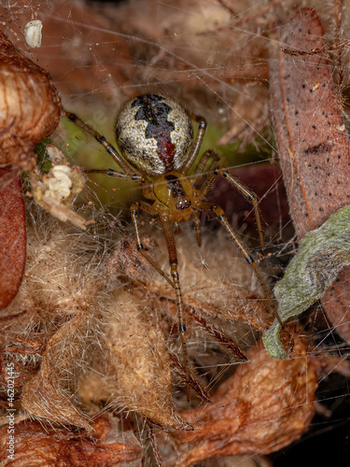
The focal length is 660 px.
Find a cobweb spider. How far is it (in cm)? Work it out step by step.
Position in the image: (169, 178)
Edges: (135, 97), (189, 377)
Size in pixels = √((189 − 135)² + (377 − 97)²) = 285 px
True size ≈ 1.2 cm
Depth = focal length × true size / size in pixels = 660 × 1.2 / 285 = 2.8 cm
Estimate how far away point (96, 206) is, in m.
0.03
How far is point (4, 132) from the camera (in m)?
0.02
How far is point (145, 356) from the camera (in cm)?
2.5
